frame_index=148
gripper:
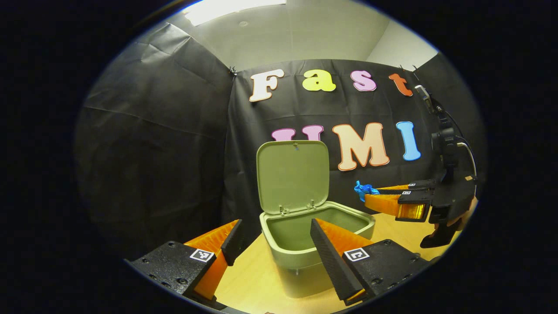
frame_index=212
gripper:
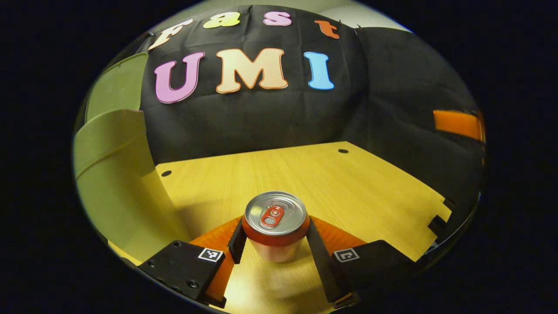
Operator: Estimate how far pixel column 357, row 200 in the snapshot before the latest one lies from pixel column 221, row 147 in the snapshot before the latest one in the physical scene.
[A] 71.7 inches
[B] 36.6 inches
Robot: B
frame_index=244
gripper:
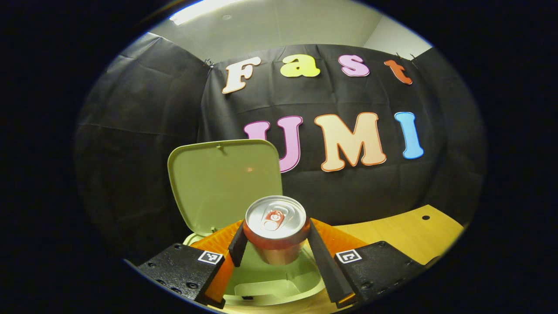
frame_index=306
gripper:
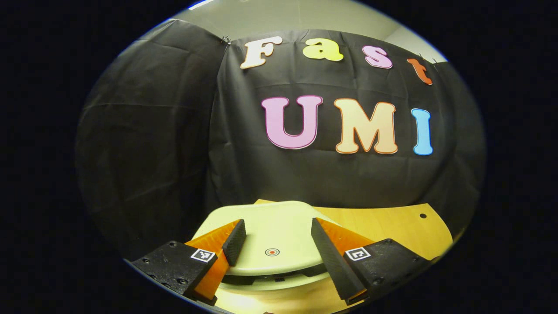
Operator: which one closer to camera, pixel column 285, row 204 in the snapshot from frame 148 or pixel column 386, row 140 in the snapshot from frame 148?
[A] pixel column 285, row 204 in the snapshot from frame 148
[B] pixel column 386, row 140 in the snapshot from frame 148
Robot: A
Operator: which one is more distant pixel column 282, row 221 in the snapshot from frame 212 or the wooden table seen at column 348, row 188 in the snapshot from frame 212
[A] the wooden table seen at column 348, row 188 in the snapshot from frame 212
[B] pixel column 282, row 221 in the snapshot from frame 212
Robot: A
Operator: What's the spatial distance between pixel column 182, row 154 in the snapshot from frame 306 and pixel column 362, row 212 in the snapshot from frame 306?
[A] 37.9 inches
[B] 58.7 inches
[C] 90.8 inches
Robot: A
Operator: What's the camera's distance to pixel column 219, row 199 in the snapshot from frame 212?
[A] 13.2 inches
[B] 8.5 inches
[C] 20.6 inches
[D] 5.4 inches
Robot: A
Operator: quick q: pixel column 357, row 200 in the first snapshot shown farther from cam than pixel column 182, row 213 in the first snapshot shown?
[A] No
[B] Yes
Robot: B
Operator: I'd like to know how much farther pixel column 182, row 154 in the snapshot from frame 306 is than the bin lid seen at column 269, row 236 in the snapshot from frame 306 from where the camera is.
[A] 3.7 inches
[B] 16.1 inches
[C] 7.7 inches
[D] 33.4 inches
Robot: B
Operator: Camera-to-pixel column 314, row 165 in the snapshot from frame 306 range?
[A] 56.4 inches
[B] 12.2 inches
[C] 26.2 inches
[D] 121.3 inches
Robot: C
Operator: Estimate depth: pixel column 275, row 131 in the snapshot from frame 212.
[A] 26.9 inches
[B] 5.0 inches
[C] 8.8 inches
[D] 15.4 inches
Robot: A
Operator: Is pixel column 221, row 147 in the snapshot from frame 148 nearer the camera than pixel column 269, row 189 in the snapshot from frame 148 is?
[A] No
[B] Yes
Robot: A
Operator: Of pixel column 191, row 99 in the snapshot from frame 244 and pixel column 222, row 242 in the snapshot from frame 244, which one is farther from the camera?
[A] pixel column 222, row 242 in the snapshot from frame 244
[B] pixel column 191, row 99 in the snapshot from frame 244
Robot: B
